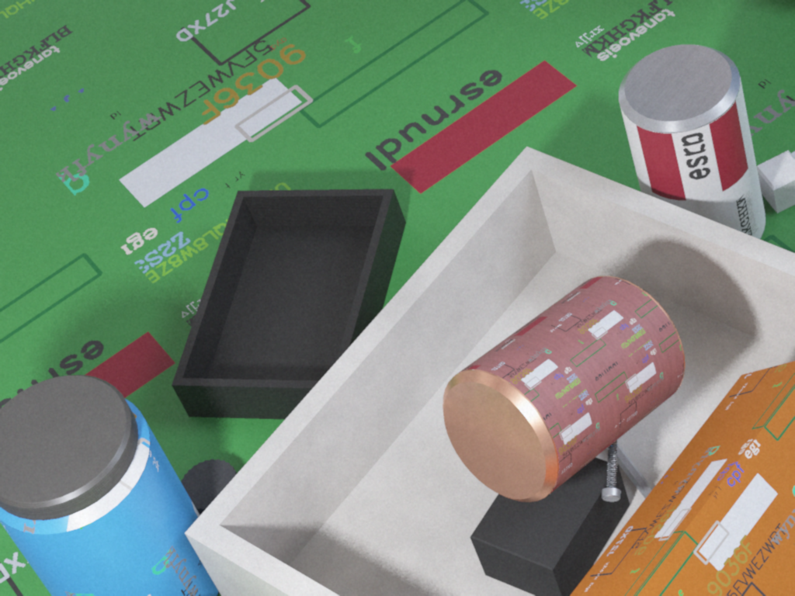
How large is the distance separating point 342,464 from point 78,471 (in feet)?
0.56

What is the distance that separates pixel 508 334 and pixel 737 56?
0.25 m

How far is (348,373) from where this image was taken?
1.12 m

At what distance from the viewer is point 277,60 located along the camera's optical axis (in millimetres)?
1417

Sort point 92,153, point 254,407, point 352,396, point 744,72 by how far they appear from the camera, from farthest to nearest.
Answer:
point 92,153
point 744,72
point 254,407
point 352,396

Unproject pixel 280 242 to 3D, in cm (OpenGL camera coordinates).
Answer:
(-7.2, 3.4, -130.2)

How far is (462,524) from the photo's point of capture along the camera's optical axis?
1.13m

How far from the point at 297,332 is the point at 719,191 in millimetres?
266

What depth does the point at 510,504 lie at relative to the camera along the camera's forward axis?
1.09m

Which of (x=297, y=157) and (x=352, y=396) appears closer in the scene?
(x=352, y=396)

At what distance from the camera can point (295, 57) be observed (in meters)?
1.41

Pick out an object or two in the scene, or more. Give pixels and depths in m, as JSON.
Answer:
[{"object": "jar", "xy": [95, 494], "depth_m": 1.034}]

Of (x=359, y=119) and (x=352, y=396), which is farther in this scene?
(x=359, y=119)

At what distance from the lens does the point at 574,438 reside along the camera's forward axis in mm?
1013

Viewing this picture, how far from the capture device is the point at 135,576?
3.543 feet

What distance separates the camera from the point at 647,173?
1158 millimetres

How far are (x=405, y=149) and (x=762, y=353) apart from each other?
291 mm

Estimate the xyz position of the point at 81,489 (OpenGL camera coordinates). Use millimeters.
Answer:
(-154, -94, -1029)
